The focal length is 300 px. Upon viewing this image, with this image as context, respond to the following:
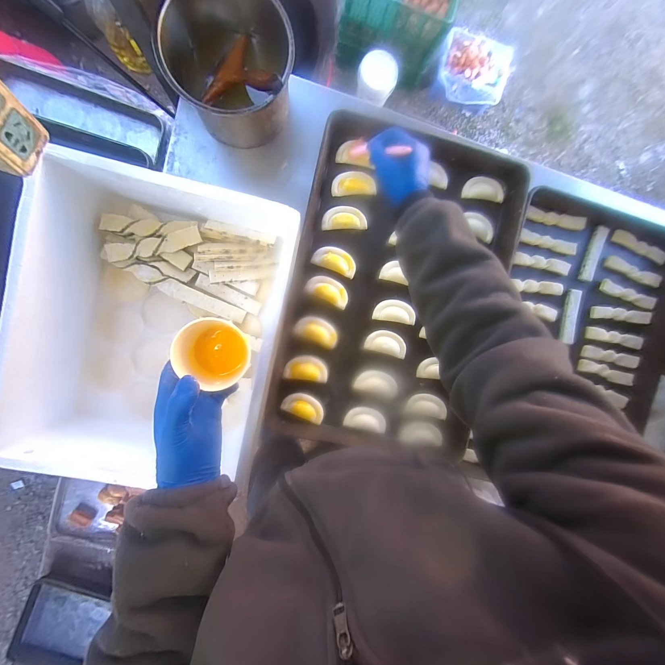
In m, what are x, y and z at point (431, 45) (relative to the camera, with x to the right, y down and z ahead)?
(0.554, -1.615, 1.662)

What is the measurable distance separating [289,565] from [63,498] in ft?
4.87

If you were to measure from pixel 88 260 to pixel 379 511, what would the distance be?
53.1 centimetres

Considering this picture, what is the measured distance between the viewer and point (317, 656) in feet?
0.59

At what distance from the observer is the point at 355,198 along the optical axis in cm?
56.5

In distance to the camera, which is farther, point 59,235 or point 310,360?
point 310,360

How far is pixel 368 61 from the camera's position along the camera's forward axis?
171.6 cm

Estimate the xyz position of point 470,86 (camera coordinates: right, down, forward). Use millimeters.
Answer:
(818, -1456, 1745)

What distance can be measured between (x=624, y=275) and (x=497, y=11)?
7.407 feet

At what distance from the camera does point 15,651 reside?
1.14m

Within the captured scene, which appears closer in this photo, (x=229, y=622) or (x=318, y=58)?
(x=229, y=622)

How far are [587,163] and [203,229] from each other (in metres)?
2.54

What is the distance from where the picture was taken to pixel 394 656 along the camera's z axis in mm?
163

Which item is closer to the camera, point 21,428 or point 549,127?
point 21,428

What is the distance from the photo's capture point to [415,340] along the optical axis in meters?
0.59

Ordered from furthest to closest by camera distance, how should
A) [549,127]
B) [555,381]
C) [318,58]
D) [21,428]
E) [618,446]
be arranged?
[549,127] → [318,58] → [21,428] → [555,381] → [618,446]

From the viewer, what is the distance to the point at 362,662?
16.7 centimetres

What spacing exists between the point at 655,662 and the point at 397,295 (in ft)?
1.69

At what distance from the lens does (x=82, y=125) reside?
0.73 metres

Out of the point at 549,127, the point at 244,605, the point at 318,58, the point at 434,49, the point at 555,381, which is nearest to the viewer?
the point at 244,605

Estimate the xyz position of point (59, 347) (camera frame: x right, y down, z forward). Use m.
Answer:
(-0.405, 0.022, 0.437)

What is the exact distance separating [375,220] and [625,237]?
0.52 meters

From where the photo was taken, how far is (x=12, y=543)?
168.0 centimetres
